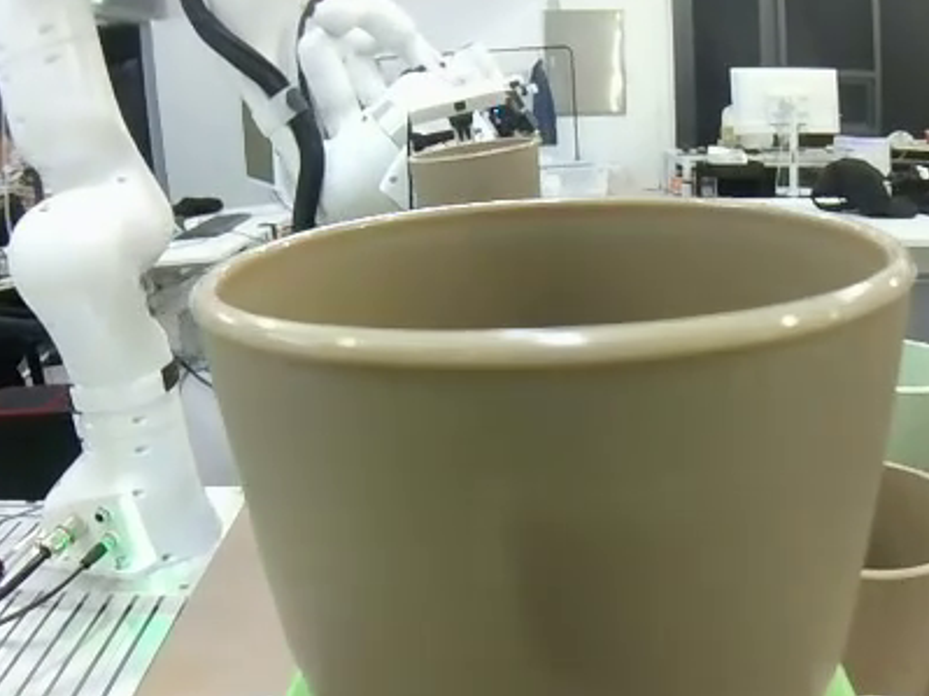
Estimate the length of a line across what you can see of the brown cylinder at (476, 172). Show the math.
True size ≈ 8.2 cm
Opposite edges: (411, 178), (539, 167)
Size in the image = √((539 − 411)² + (178 − 167)²) = 128 px
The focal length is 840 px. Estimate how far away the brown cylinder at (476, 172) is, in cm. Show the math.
Distance = focal length × true size ÷ size in the image = 840 × 8.2 ÷ 128 = 53.8 cm
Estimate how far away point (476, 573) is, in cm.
6.8
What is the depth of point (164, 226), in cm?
82.8
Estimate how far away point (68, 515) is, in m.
0.818
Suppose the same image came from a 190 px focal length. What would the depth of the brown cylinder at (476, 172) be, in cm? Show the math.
Distance = focal length × true size ÷ size in the image = 190 × 8.2 ÷ 128 = 12.2 cm
